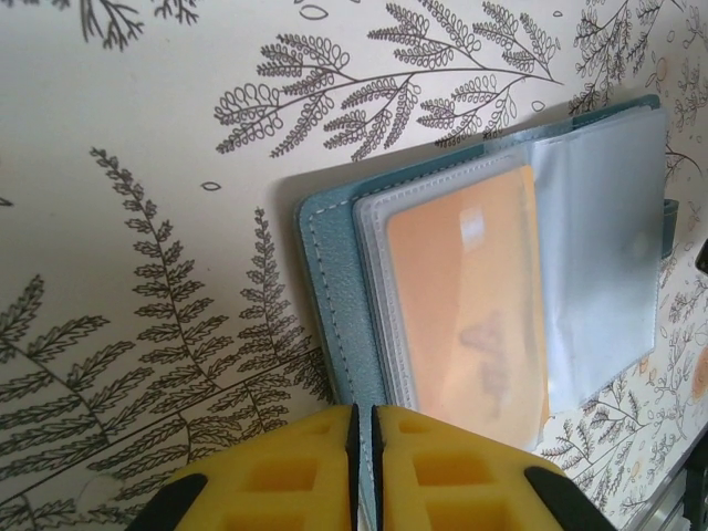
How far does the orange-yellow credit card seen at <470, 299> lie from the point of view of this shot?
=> 11.0cm
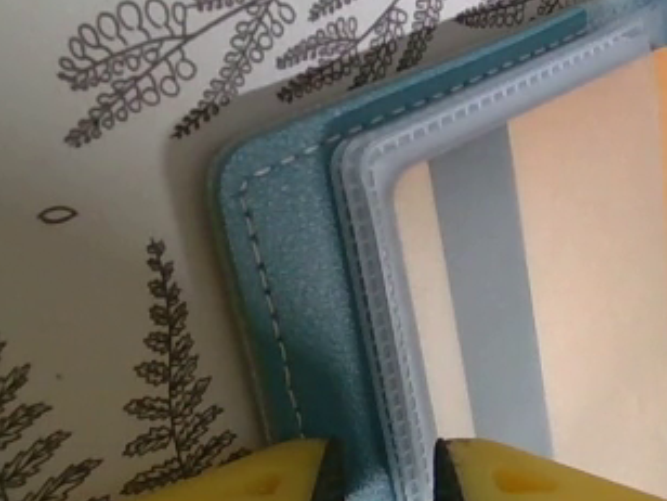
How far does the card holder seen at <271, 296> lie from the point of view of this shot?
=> 8.8cm
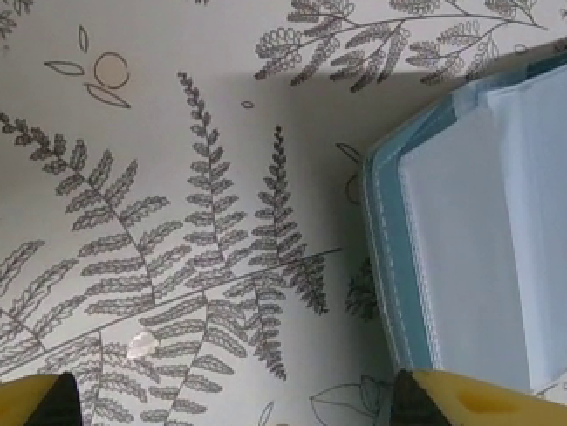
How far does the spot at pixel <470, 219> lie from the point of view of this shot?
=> 17.4cm
